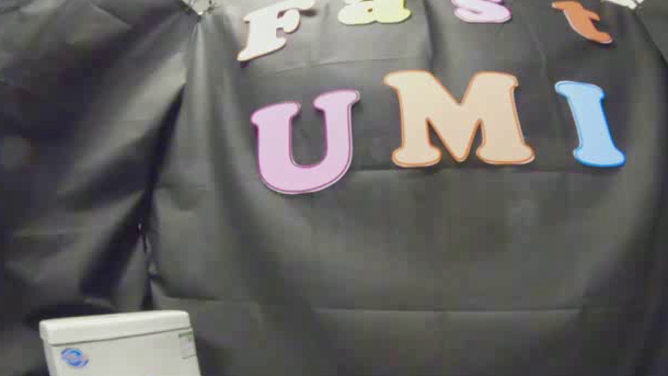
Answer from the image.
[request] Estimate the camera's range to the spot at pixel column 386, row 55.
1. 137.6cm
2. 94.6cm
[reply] 2
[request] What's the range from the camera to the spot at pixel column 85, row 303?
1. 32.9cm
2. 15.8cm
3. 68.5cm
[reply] 3
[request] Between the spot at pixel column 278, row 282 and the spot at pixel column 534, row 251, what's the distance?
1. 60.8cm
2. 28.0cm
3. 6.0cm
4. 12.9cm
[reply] 1
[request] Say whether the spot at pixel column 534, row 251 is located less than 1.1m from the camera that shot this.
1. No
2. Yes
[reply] 2
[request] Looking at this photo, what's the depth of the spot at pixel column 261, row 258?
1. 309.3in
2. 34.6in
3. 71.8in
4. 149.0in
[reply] 2
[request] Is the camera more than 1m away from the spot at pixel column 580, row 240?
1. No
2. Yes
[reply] 1
